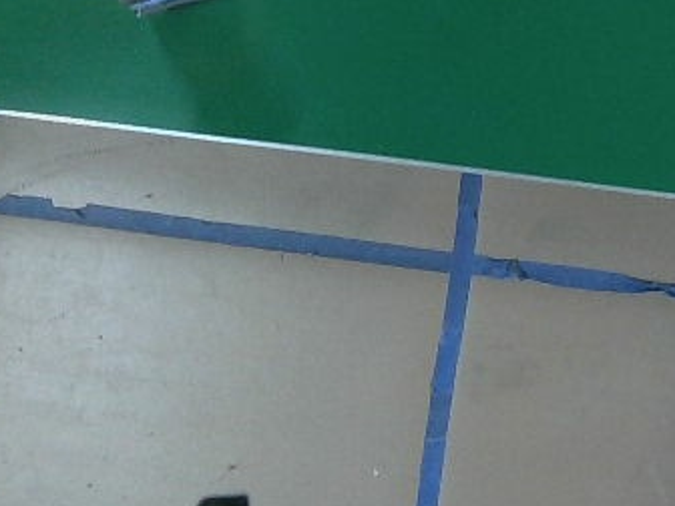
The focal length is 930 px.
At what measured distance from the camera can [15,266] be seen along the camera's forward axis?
457 millimetres

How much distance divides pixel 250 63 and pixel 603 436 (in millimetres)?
240

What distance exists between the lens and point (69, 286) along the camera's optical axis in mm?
456

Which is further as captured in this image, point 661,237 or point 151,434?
point 151,434

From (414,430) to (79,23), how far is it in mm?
234

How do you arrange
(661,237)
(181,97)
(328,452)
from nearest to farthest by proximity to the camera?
(181,97), (661,237), (328,452)

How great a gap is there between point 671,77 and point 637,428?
0.179 meters

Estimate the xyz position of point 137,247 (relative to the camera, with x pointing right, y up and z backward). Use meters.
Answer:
(-0.091, 0.003, -0.449)

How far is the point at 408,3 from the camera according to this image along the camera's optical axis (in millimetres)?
351

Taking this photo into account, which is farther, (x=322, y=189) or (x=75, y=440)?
(x=75, y=440)

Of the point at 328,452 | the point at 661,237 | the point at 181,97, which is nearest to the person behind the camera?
the point at 181,97

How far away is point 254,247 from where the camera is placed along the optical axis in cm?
44.3

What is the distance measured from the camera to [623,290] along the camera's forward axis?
42.7 cm

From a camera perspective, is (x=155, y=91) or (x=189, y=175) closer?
(x=155, y=91)

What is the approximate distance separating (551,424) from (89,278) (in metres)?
0.227

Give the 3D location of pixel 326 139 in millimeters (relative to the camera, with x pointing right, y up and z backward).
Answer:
(-4, 44, -360)

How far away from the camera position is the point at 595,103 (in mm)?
347

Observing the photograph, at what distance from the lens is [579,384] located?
0.437 metres

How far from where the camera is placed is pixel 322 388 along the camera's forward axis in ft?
1.480

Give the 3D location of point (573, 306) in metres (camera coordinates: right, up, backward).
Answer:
(0.110, -0.025, -0.431)

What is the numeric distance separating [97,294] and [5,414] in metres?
0.073

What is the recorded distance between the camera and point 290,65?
359 mm

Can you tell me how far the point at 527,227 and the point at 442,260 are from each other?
42 mm
